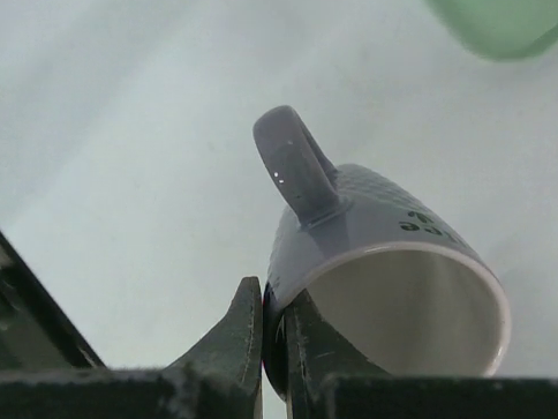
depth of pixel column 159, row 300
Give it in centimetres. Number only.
37.0

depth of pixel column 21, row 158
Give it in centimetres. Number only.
38.1

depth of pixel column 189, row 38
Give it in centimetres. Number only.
35.3

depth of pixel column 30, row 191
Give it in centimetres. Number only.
38.1

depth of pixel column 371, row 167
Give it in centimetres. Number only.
34.0

